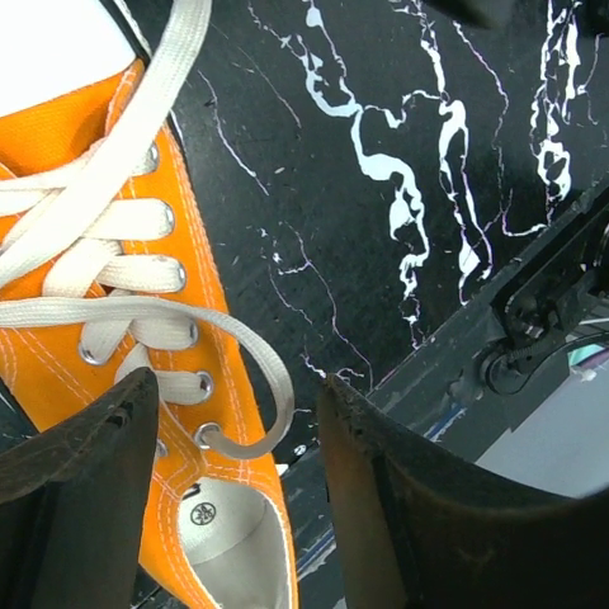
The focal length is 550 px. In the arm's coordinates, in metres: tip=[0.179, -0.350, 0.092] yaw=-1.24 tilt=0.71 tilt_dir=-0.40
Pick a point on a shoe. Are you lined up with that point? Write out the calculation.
Shoe: at (5, 98)
Spot straight below the gripper: (209, 353)
Error right in the image: about -0.045 m
Error up in the image: about 0.070 m
Image right, in the arm's axes = (cos(yaw), sin(yaw)) = (cos(-1.24), sin(-1.24)) = (0.325, -0.946)
Image up, in the arm's axes = (-sin(yaw), cos(yaw)) = (0.946, 0.325)
Move = error right * image right + error up * image up = -0.045 * (0.325, -0.946) + 0.070 * (0.946, 0.325) = (0.052, 0.065) m
New position = tip + move = (0.179, -0.350) + (0.052, 0.065) = (0.231, -0.285) m
Distance to move = sqrt(0.052^2 + 0.065^2) = 0.083 m
Lined up (within 0.02 m)? 0.083 >= 0.02, so no
